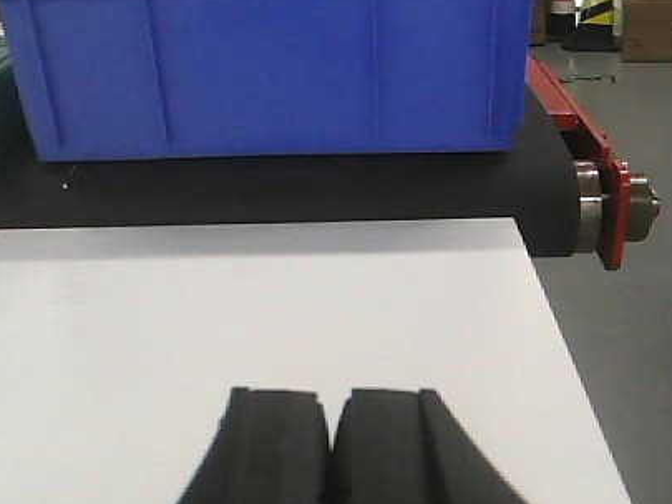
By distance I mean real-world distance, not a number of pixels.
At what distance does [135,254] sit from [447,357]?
28.9cm

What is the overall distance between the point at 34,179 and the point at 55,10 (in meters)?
0.155

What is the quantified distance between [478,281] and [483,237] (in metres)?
0.074

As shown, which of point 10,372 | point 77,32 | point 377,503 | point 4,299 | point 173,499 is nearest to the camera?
point 377,503

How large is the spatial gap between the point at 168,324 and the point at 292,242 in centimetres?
14.9

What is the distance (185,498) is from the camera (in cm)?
9.4

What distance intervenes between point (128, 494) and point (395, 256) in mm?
300

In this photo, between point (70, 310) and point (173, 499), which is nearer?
point (173, 499)

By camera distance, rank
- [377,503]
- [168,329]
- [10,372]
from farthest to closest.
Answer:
[168,329] → [10,372] → [377,503]

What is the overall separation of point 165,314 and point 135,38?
0.259m

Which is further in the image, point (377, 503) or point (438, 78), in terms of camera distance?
point (438, 78)

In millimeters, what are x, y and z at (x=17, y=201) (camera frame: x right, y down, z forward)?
(-286, -46, 740)

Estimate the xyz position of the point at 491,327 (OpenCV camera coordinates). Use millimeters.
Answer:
(104, 50, 548)

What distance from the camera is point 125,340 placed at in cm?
55.5

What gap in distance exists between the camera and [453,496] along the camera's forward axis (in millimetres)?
91

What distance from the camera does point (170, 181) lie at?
2.434 ft

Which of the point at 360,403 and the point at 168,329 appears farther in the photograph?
the point at 168,329

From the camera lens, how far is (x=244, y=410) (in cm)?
10.9

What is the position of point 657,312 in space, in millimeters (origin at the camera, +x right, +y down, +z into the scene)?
(764, 143, 1962)

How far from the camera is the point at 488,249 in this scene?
0.653 metres

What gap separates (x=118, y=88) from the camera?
0.723 m

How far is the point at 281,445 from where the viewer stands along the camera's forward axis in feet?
0.331

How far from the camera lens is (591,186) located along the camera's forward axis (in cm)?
71.5
